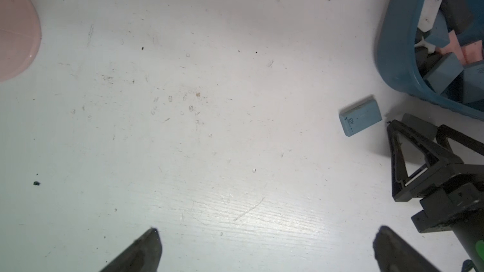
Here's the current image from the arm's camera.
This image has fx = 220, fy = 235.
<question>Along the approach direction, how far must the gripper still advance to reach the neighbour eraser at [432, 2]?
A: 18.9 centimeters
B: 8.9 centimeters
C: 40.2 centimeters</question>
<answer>A</answer>
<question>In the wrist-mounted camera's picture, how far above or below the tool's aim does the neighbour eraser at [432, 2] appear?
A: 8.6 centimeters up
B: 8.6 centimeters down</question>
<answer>A</answer>
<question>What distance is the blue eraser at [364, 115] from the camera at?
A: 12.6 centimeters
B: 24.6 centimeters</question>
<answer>B</answer>
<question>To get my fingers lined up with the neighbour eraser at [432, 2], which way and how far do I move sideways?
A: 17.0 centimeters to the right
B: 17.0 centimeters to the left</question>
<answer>A</answer>
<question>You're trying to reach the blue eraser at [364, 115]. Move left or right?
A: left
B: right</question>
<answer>B</answer>
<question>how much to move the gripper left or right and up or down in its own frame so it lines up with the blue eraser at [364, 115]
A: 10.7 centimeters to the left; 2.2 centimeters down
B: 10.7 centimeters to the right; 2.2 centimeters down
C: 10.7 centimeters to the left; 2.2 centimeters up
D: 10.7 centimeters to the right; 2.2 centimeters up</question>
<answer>B</answer>
